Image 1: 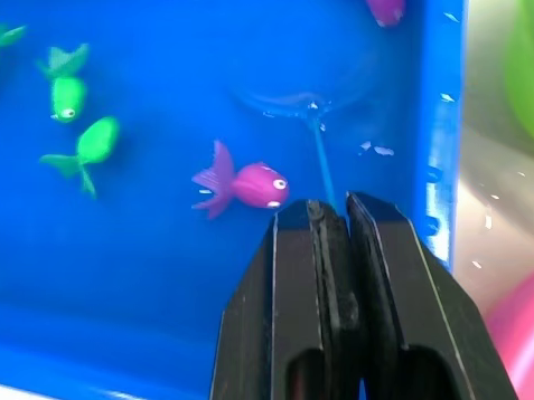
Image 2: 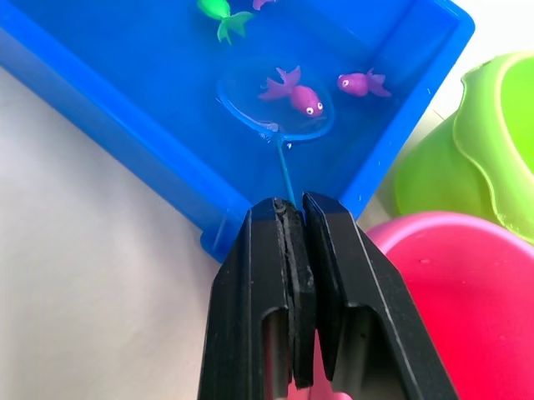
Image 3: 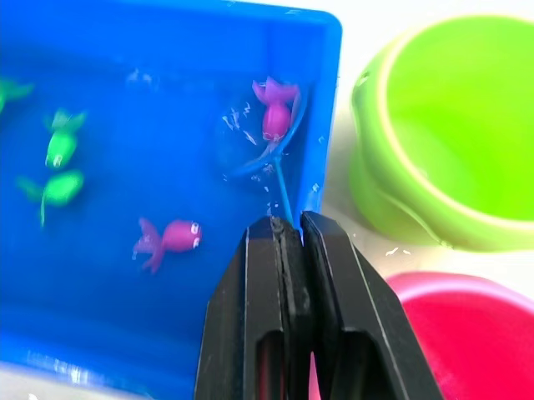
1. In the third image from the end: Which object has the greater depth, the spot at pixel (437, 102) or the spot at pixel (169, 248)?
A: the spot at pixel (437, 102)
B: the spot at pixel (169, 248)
B
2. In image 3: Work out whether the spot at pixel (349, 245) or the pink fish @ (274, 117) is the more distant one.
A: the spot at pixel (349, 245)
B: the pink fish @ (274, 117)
B
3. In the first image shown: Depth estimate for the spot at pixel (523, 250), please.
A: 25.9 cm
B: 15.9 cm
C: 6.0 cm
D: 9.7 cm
B
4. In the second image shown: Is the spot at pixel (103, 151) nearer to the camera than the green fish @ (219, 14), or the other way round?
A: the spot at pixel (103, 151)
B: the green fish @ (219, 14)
A
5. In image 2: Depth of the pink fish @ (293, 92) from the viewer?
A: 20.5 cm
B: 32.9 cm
A
